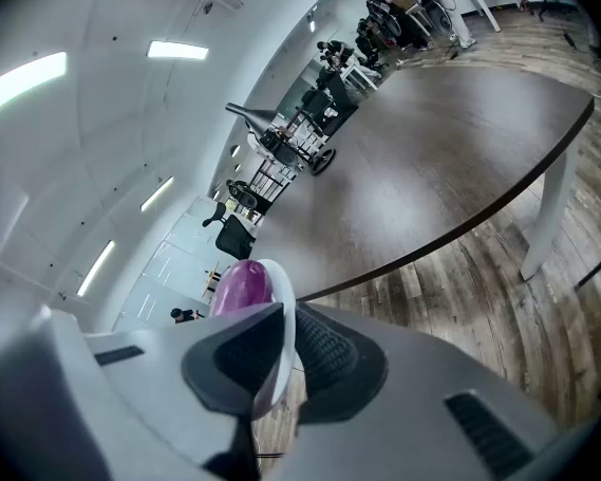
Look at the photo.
Check which of the spot at pixel (406, 116) and the spot at pixel (196, 269) is farther from the camera.
The spot at pixel (196, 269)
The spot at pixel (224, 99) farther than the spot at pixel (262, 252) by?
1.90 m
I want the one farther from the camera, the spot at pixel (315, 159) or the spot at pixel (211, 288).
The spot at pixel (211, 288)
Distance of the spot at pixel (315, 159) relative to the spot at pixel (254, 107)?
4.49 m
Give me the depth of the spot at pixel (254, 107).
3.49 m
Measure how far the spot at pixel (196, 269) and the spot at pixel (262, 252) are from each other.
4.33 m
How far is the spot at pixel (406, 116) to the spot at pixel (211, 288)?
4.75 m
